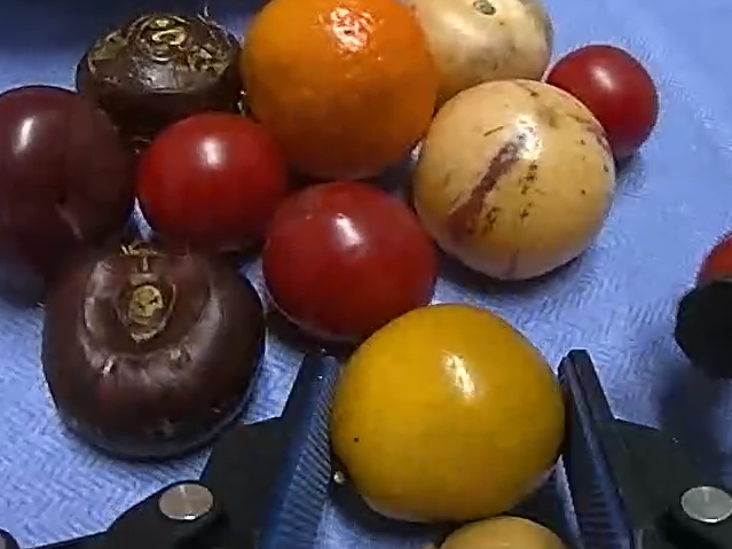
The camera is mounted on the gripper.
Please state how far the yellow fruit at (x=448, y=416) has to travel left/right, up/down and forward/back, in directions relative to the camera, to get to the mandarin at (x=340, y=76). Left: 2.1 centimeters; up: 5.5 centimeters; forward: 3.6 centimeters
Judging by the image, which way, down or up, should the yellow fruit at (x=448, y=416) go to reach the red tomato at (x=346, y=257)? Up
Would a 2 centimeters gap between the fingers be too small for the yellow fruit at (x=448, y=416)? Yep
